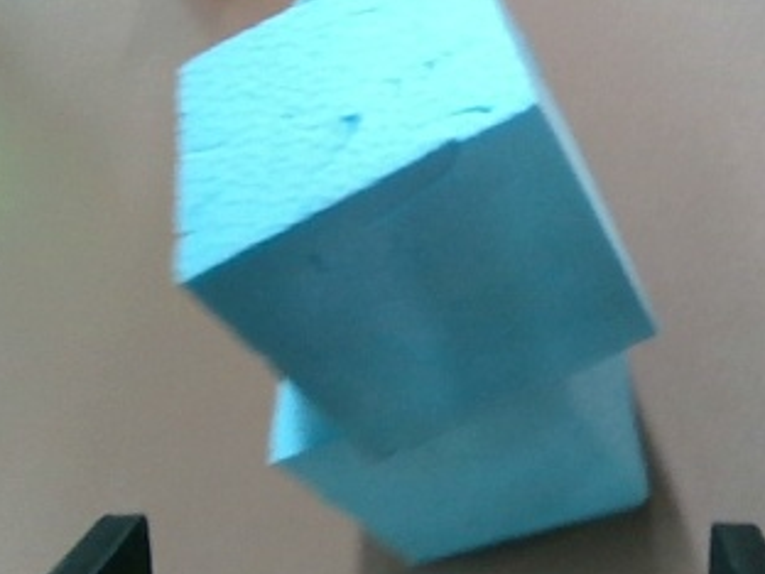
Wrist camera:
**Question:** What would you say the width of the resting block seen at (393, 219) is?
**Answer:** 2.3 in, roughly.

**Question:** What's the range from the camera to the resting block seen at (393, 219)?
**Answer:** About 5.4 in.

